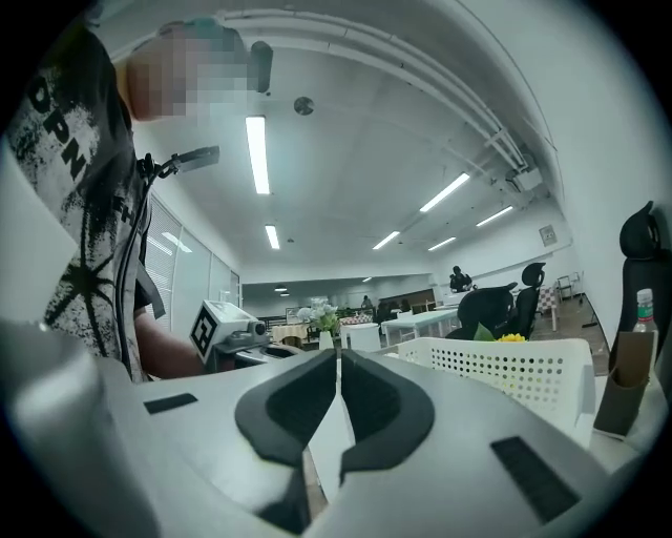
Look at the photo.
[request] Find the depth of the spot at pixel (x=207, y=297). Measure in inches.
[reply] About 97.2 in from the camera.
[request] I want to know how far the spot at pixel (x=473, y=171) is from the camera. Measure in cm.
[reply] 268.6 cm from the camera.
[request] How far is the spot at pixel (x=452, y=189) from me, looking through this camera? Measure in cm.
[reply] Roughly 237.0 cm.
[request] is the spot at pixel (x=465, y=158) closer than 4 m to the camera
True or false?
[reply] true
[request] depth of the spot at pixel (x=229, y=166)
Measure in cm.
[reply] Its depth is about 224.3 cm.
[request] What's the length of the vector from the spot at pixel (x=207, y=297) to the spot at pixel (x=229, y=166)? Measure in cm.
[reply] ~245.1 cm
